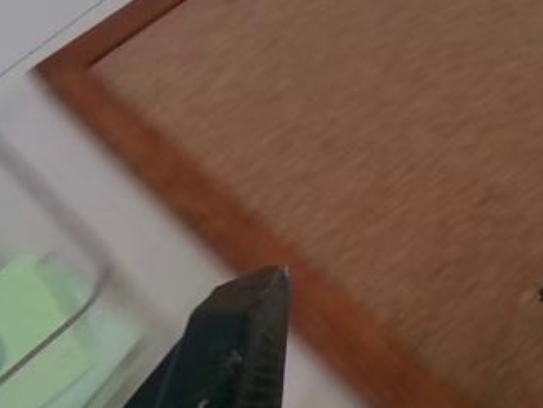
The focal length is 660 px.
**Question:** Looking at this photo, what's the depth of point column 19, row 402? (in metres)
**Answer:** It's about 0.205m away.

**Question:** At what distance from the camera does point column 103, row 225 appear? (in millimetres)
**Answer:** Depth: 238mm.

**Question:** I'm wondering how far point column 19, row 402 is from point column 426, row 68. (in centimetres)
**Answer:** 17.4cm or so.

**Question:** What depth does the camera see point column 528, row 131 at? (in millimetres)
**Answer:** Approximately 209mm.

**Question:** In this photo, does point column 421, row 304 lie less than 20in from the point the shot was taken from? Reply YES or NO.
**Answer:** YES

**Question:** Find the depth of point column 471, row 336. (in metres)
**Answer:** It's about 0.178m away.

